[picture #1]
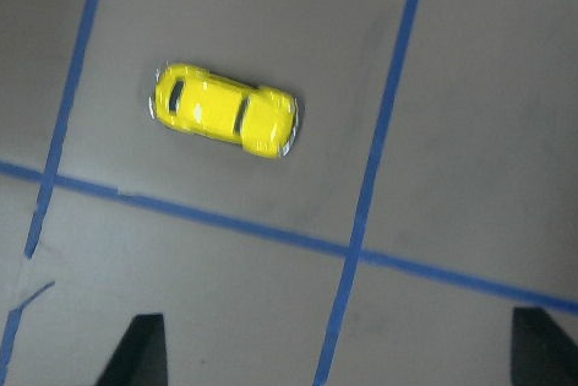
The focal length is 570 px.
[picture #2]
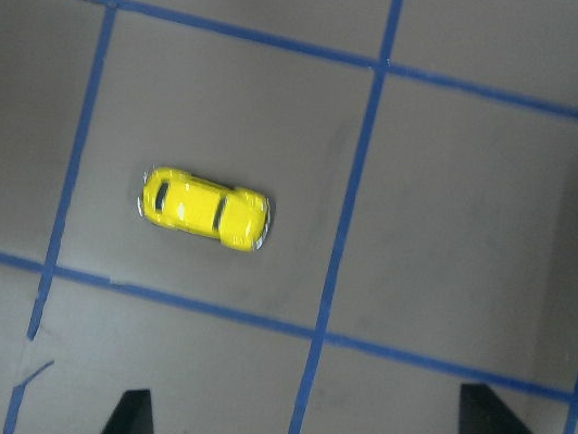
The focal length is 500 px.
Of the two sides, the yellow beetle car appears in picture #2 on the left.
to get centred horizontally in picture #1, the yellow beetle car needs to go right.
